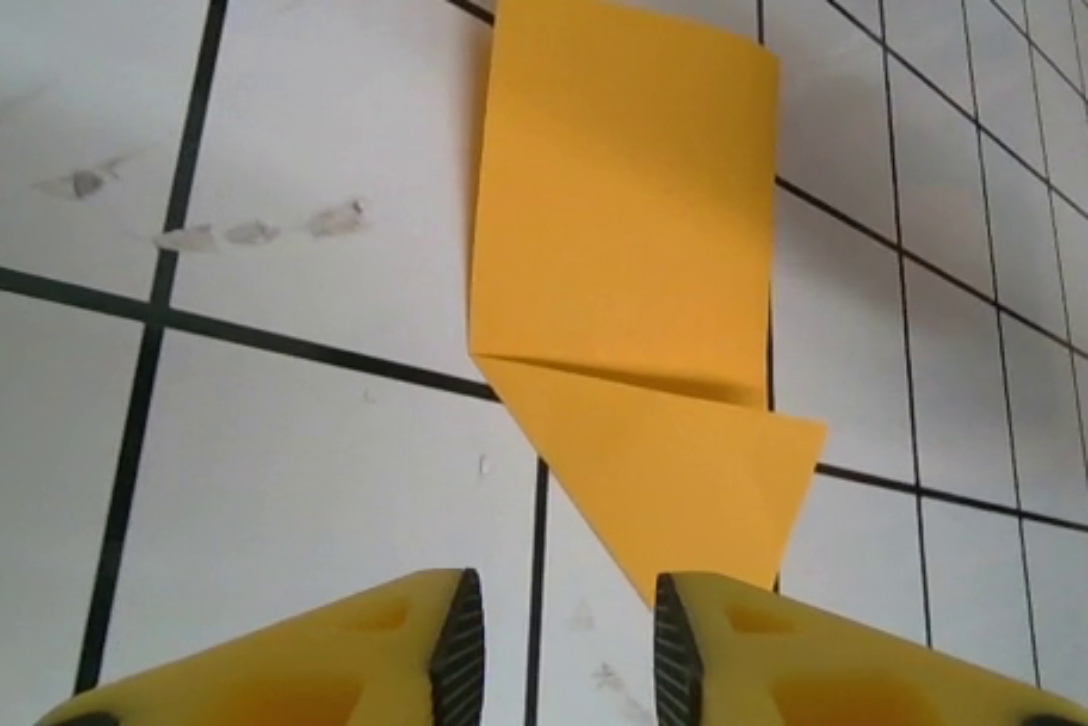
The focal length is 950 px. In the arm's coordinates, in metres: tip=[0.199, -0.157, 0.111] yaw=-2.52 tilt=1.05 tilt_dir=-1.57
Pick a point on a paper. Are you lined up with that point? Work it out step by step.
Paper: pixel (621, 256)
Where the gripper would land if lowered straight down: (146, 595)
Error right in the picture: about 0.121 m
Error up in the picture: about 0.090 m
Picture right, in the arm's axes = (cos(yaw), sin(yaw)) = (cos(-2.52), sin(-2.52)) = (-0.813, -0.582)
Picture up, in the arm's axes = (-sin(yaw), cos(yaw)) = (0.582, -0.813)
Move = error right * picture right + error up * picture up = 0.121 * (-0.813, -0.582) + 0.090 * (0.582, -0.813) = (-0.046, -0.144) m
New position = tip + move = (0.199, -0.157) + (-0.046, -0.144) = (0.153, -0.301) m
Distance to move = sqrt((-0.046)^2 + (-0.144)^2) = 0.151 m
Lined up (within 0.02 m)? 0.151 >= 0.02, so no
